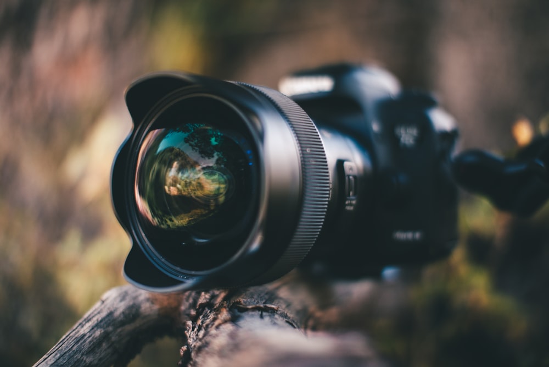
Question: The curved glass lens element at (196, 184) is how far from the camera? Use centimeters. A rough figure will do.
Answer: 33 cm

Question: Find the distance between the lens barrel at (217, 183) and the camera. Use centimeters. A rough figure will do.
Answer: 33 cm

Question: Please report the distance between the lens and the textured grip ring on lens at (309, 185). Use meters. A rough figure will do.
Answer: 0.33 m

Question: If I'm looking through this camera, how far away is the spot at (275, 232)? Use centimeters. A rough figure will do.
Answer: 31 cm

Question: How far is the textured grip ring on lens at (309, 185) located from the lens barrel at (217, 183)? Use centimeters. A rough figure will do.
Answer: 4 cm

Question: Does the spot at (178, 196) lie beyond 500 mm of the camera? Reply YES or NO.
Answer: NO

